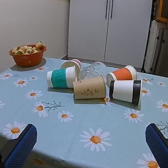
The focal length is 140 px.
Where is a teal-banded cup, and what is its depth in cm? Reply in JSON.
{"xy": [61, 79], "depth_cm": 42.1}
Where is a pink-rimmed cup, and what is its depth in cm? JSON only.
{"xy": [72, 63], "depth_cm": 47.6}
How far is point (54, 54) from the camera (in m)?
1.556
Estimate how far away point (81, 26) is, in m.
1.636
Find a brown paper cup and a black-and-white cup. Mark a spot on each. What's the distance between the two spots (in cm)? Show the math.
Brown paper cup: pixel (89, 90), depth ≈ 38.0 cm
Black-and-white cup: pixel (126, 91), depth ≈ 38.0 cm
Offset across the image ≈ 10.1 cm
Depth offset = 38.0 - 38.0 = 0.0 cm
Total distance = √(offset across the image² + depth offset²) = √(10.1² + 0.0²) = 10.1 cm
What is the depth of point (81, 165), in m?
0.228
